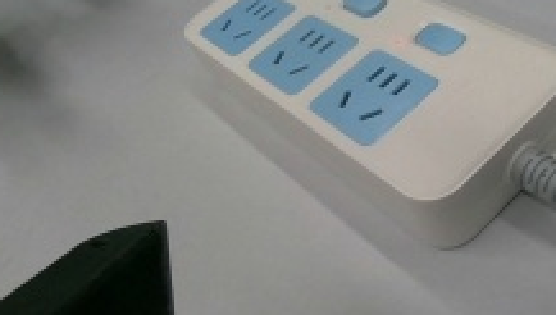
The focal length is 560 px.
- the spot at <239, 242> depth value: 21.0 cm
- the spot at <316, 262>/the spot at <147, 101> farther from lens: The spot at <147, 101>
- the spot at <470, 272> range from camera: 16.2 cm
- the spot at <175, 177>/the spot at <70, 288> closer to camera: The spot at <70, 288>
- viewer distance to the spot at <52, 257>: 25.0 cm
